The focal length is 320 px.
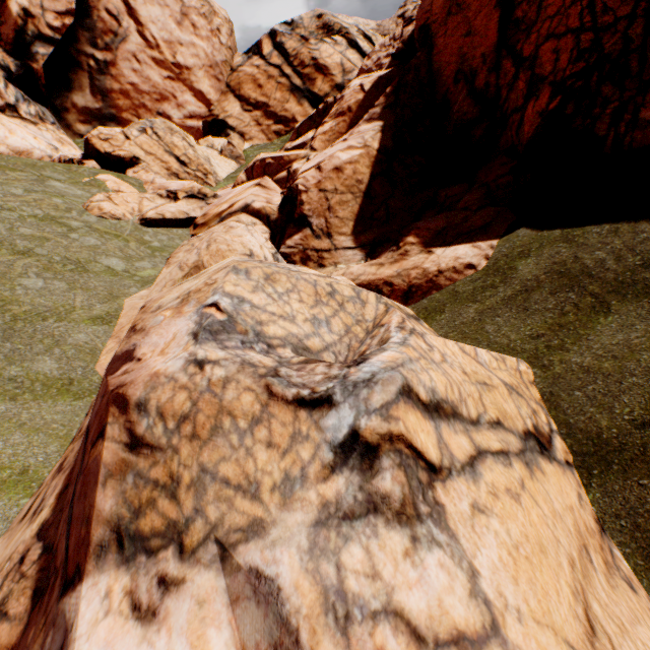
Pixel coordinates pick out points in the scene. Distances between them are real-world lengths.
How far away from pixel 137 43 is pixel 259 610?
146ft

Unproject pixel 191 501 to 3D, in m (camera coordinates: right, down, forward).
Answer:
(-1.36, 1.80, 3.32)

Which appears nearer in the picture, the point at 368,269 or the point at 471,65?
the point at 368,269

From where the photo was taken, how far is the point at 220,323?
465 cm

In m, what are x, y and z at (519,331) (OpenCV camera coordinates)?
(5.67, 0.19, 9.47)

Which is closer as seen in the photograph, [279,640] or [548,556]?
[279,640]

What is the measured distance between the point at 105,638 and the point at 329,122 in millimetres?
24508

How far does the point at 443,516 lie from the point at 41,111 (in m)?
38.6

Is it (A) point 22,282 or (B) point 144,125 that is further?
(B) point 144,125

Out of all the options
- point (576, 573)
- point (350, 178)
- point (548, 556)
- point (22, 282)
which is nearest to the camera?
point (548, 556)

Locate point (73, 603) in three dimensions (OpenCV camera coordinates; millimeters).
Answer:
(-2500, 2773, 3232)

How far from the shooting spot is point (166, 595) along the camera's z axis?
9.28ft

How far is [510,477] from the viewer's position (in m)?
4.28

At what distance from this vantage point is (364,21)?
48.4 metres

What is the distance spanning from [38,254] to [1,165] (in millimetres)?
11023

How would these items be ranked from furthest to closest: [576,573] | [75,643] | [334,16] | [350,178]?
1. [334,16]
2. [350,178]
3. [576,573]
4. [75,643]

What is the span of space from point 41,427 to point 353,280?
36.6 ft

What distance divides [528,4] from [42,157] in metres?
31.2

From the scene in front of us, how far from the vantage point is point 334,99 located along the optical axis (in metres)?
22.6

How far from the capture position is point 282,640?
2.41 meters

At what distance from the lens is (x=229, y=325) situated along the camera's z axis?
470 cm

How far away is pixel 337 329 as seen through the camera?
584 centimetres

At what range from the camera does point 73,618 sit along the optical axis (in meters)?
3.06
